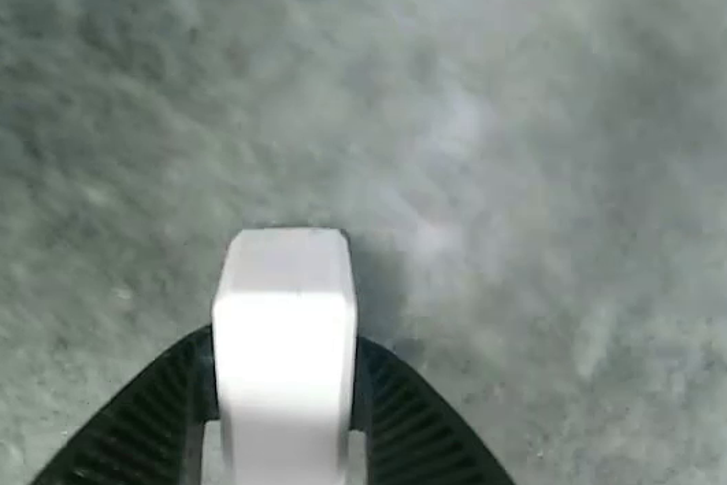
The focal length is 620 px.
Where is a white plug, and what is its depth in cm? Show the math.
Pixel: (284, 402)
Endpoints: (217, 380), (352, 380)
Span in the image = 352 - 217 = 135 px
Physical span ~ 2.3 cm
Depth = focal length * physical span / span in the image = 620 * 2.3 / 135 = 10.6 cm
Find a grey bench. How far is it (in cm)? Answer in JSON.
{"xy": [527, 86], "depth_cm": 10.2}
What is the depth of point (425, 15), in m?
0.098
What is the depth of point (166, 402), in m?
0.102
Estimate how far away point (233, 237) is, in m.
0.118
